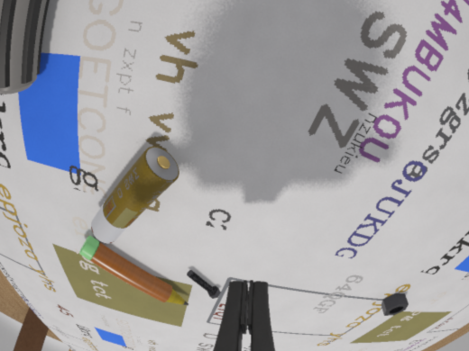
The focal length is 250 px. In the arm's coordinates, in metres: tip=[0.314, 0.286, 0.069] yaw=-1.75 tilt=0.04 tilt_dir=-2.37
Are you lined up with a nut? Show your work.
Nut: at (394, 302)
Where the gripper would land: (250, 215)
Gap right in the picture: about 0.136 m
Gap up in the picture: about -0.118 m
Picture right, in the arm's axes = (cos(yaw), sin(yaw)) = (cos(-1.75), sin(-1.75)) = (-0.178, -0.984)
Picture up, in the arm's axes = (-sin(yaw), cos(yaw)) = (0.984, -0.178)
Move = gap right * picture right + gap up * picture up = 0.136 * (-0.178, -0.984) + (-0.118) * (0.984, -0.178) = (-0.140, -0.113) m
Target = tip + move = (0.314, 0.286) + (-0.140, -0.113) = (0.174, 0.173) m
Length of the move = sqrt((-0.140)^2 + (-0.113)^2) = 0.180 m
Lined up (within 0.02 m)? 0.180 >= 0.02, so no
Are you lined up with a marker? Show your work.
Marker: at (129, 272)
Where the gripper would land: (250, 215)
Gap right in the picture: about -0.097 m
Gap up in the picture: about -0.045 m
Picture right, in the arm's axes = (cos(yaw), sin(yaw)) = (cos(-1.75), sin(-1.75)) = (-0.178, -0.984)
Picture up, in the arm's axes = (-sin(yaw), cos(yaw)) = (0.984, -0.178)
Move = gap right * picture right + gap up * picture up = -0.097 * (-0.178, -0.984) + (-0.045) * (0.984, -0.178) = (-0.027, 0.103) m
Target = tip + move = (0.314, 0.286) + (-0.027, 0.103) = (0.287, 0.389) m
Length of the move = sqrt((-0.027)^2 + 0.103^2) = 0.106 m
Lined up (within 0.02 m)? 0.106 >= 0.02, so no
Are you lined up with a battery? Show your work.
Battery: at (134, 193)
Where the gripper would land: (250, 215)
Gap right in the picture: about -0.054 m
Gap up in the picture: about 0.035 m
Picture right, in the arm's axes = (cos(yaw), sin(yaw)) = (cos(-1.75), sin(-1.75)) = (-0.178, -0.984)
Picture up, in the arm's axes = (-sin(yaw), cos(yaw)) = (0.984, -0.178)
Move = gap right * picture right + gap up * picture up = -0.054 * (-0.178, -0.984) + 0.035 * (0.984, -0.178) = (0.044, 0.047) m
Target = tip + move = (0.314, 0.286) + (0.044, 0.047) = (0.358, 0.333) m
Length of the move = sqrt(0.044^2 + 0.047^2) = 0.064 m
Lined up (within 0.02 m)? 0.064 >= 0.02, so no
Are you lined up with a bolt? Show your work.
Bolt: at (205, 284)
Where the gripper would land: (250, 215)
Gap right in the picture: about -0.041 m
Gap up in the picture: about -0.067 m
Picture right, in the arm's axes = (cos(yaw), sin(yaw)) = (cos(-1.75), sin(-1.75)) = (-0.178, -0.984)
Picture up, in the arm's axes = (-sin(yaw), cos(yaw)) = (0.984, -0.178)
Move = gap right * picture right + gap up * picture up = -0.041 * (-0.178, -0.984) + (-0.067) * (0.984, -0.178) = (-0.059, 0.052) m
Target = tip + move = (0.314, 0.286) + (-0.059, 0.052) = (0.255, 0.338) m
Length of the move = sqrt((-0.059)^2 + 0.052^2) = 0.079 m
Lined up (within 0.02 m)? 0.079 >= 0.02, so no
